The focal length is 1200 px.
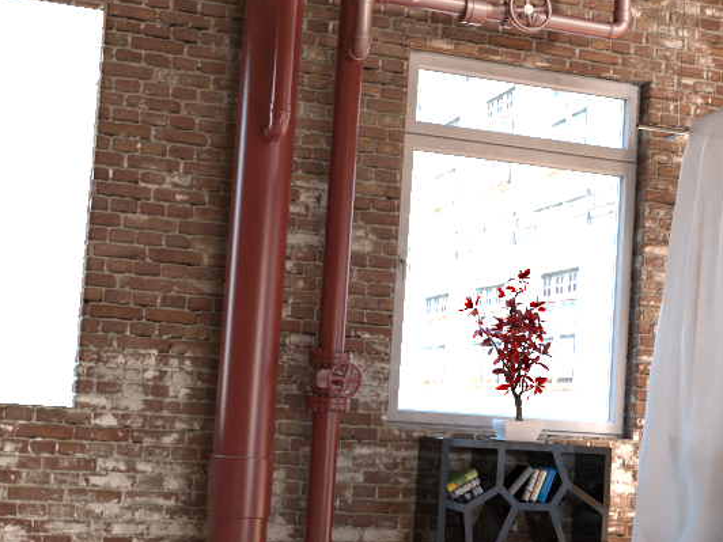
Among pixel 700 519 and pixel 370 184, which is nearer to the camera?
pixel 700 519

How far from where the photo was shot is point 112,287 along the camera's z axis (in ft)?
17.1

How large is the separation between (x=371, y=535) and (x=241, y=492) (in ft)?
2.59

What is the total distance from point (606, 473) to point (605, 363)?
2.24ft

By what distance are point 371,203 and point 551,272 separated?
1.01 m

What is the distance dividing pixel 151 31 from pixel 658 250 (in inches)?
106

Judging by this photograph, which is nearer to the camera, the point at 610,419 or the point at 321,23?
the point at 321,23

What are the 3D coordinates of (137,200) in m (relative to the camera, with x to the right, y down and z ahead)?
(-0.98, -0.31, 5.27)

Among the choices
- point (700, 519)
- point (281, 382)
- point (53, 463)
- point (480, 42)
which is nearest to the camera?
point (700, 519)

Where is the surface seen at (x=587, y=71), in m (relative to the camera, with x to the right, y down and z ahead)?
(1.12, -0.99, 6.02)

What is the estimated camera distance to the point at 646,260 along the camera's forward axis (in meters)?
6.02

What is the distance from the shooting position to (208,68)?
213 inches

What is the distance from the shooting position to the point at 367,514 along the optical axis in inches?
215

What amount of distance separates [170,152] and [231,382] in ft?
3.54

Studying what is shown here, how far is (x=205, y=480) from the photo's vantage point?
525 cm

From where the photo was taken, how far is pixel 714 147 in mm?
4404

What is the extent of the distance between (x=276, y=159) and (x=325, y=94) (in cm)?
58

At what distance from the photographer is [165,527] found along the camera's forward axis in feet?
17.0

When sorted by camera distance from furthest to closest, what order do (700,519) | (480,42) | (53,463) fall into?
(480,42)
(53,463)
(700,519)

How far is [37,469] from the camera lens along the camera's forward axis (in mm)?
5038

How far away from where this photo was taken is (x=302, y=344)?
17.8ft

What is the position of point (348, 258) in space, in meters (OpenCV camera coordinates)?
(-0.06, -0.05, 5.30)

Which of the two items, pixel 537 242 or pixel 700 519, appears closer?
pixel 700 519
